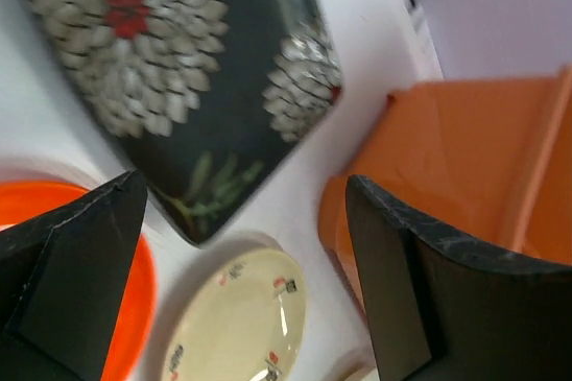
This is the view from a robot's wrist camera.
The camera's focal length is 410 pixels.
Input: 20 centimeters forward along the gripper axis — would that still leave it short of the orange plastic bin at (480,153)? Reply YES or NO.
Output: NO
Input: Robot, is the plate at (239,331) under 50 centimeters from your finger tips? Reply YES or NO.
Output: YES
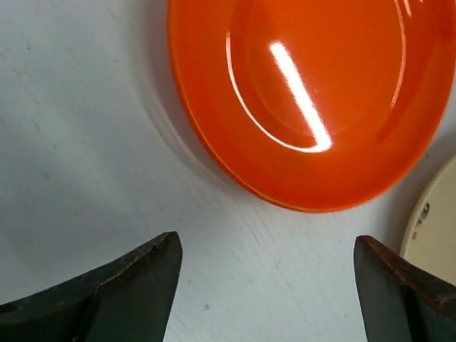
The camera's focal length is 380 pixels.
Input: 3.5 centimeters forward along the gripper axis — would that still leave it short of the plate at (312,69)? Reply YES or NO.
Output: YES
